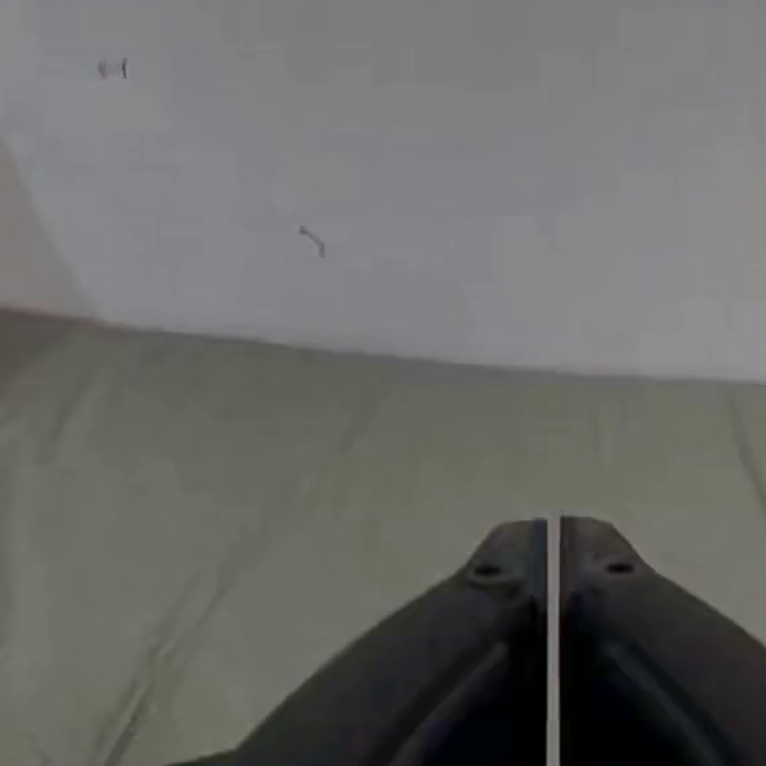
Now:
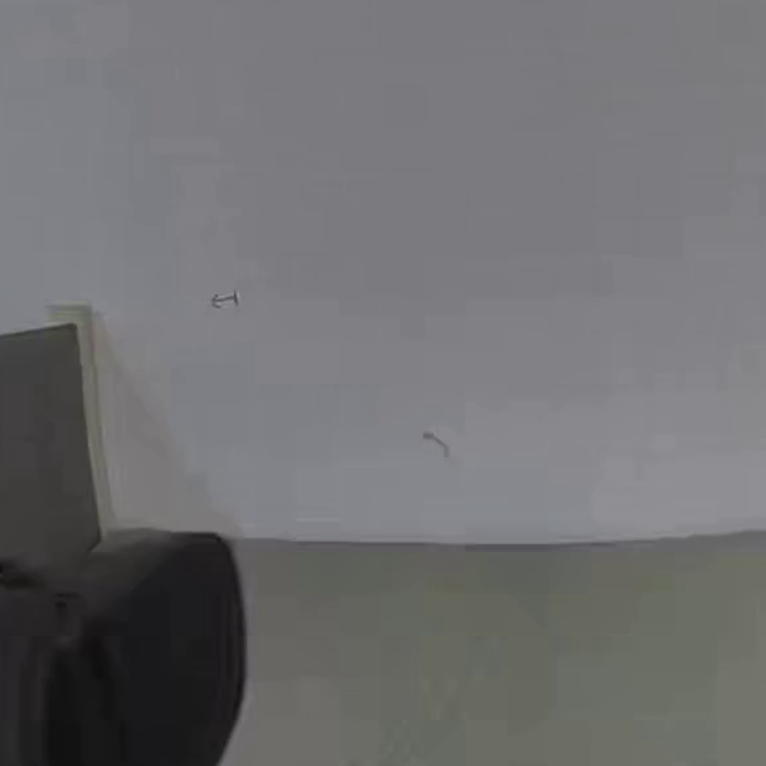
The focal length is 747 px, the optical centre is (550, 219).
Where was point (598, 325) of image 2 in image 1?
[496, 142]
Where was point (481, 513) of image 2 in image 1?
[349, 321]
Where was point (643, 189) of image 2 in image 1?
[566, 12]
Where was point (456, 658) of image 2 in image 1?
[312, 466]
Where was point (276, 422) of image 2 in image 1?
[149, 203]
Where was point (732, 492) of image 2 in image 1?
[605, 335]
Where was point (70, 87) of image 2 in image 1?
out of view
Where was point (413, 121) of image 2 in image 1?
out of view
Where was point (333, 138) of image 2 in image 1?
out of view
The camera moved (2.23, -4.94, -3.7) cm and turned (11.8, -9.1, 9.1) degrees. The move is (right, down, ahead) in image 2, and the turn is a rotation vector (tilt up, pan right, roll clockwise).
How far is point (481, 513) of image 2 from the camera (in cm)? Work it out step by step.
Match in image 1: (349, 321)
Lens distortion: too large to triangulate
Estimated depth: about 110.3 cm
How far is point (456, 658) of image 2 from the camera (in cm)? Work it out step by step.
Match in image 1: (312, 466)
Lens distortion: too large to triangulate
Estimated depth: about 74.2 cm
